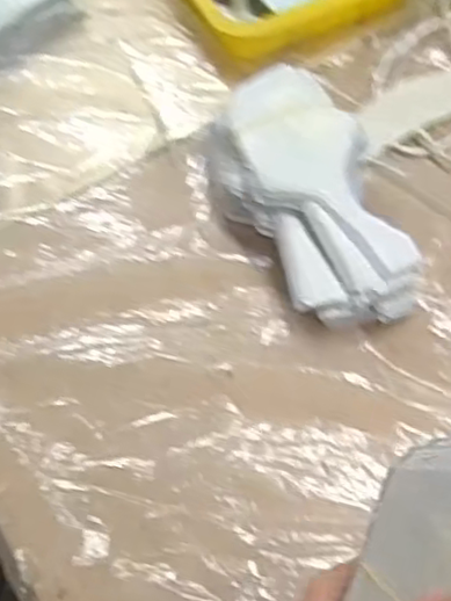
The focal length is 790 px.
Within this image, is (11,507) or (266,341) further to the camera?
(266,341)

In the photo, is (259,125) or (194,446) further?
(259,125)

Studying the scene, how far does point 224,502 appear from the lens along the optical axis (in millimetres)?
465

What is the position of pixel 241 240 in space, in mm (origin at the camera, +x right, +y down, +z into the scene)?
(11, -41, 566)

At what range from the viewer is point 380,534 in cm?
30.4

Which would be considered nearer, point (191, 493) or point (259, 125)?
point (191, 493)

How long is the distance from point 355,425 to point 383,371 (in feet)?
0.141

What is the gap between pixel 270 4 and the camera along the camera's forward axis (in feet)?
2.220

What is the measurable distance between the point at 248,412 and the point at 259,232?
134 mm

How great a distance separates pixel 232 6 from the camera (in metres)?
0.682

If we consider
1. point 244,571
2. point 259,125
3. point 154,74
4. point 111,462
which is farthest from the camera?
point 154,74

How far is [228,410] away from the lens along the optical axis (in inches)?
19.68

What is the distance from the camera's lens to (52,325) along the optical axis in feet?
1.769

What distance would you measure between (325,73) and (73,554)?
0.427m

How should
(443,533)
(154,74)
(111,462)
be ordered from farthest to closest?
(154,74) → (111,462) → (443,533)

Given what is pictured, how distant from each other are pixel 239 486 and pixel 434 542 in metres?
0.206

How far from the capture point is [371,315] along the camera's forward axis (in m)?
0.509

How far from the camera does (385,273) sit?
50.3 centimetres

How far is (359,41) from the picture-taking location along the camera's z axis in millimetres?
675

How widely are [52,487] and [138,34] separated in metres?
0.418

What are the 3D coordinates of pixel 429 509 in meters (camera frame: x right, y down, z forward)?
(0.075, 0.077, 0.283)

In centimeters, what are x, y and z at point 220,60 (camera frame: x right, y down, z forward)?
(-0.4, -20.0, 68.4)

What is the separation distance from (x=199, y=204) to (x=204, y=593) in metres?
0.286
